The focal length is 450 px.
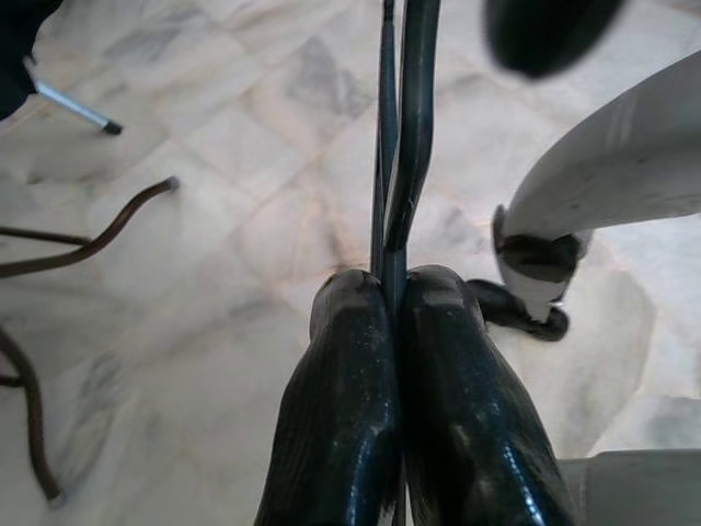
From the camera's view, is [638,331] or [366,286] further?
[638,331]

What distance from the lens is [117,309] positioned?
2.957 ft

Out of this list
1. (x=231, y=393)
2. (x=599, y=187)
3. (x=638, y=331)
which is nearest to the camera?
(x=599, y=187)

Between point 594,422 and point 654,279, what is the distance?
27.1 centimetres

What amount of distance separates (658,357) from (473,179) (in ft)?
1.457

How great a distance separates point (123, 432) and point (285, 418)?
94.6cm

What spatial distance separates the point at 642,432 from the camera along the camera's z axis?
693 millimetres

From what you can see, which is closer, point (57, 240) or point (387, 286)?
point (387, 286)

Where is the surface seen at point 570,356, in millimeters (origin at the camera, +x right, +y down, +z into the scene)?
(360, 162, 744)

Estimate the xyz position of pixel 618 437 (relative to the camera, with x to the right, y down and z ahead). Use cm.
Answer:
(41.3, 27.9, 69.5)

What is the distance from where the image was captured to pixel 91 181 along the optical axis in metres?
1.004

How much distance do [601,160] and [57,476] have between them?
102.9 centimetres

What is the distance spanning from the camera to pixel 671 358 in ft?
2.374

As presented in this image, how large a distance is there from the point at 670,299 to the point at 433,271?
85.1cm

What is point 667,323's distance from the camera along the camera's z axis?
2.434 ft

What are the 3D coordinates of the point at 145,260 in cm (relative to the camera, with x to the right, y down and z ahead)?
(-44.2, -0.1, 92.4)

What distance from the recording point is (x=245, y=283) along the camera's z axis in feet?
2.894

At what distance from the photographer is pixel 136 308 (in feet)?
2.942

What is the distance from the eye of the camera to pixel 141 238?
939 mm

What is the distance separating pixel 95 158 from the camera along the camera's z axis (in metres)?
1.023

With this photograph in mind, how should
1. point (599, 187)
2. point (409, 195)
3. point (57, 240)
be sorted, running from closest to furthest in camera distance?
point (409, 195) → point (599, 187) → point (57, 240)

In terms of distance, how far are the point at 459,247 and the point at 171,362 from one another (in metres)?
0.599

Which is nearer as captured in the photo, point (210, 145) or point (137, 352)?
point (137, 352)
